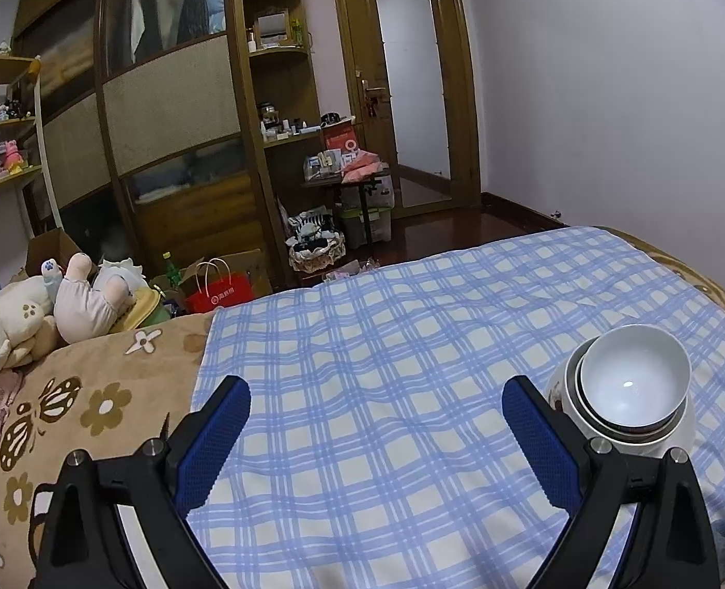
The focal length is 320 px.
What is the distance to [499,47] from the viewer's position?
1442 mm

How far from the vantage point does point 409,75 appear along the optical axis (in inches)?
69.18

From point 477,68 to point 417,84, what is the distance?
1.585 feet

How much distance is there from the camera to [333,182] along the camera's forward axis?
1266 millimetres

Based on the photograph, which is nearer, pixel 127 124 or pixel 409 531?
pixel 409 531

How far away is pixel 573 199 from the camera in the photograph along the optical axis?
142.8 centimetres

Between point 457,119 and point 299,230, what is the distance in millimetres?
1408

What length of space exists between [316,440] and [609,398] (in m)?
0.291

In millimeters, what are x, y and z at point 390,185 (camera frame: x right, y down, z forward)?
(151, -592, 1661)

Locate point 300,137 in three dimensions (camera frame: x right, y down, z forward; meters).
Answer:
(-0.282, -0.697, 1.278)

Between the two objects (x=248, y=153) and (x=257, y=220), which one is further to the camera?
(x=257, y=220)

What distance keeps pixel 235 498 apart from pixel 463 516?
8.31 inches

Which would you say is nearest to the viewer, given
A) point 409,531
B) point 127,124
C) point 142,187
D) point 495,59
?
point 409,531

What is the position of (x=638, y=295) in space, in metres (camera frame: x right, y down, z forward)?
(0.452, 0.004, 0.376)

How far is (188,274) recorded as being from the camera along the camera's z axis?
40.93 inches

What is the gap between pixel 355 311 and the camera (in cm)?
50.5

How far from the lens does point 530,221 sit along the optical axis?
6.016 ft

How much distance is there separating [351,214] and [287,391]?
1395 millimetres

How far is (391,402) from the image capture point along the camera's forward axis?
33.8cm

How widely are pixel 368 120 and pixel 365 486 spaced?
199.0 cm

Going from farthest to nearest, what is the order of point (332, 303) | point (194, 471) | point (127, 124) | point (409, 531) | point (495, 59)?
point (495, 59) > point (127, 124) > point (332, 303) > point (409, 531) > point (194, 471)

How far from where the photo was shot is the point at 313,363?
0.414m

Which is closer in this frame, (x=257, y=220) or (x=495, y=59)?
(x=257, y=220)
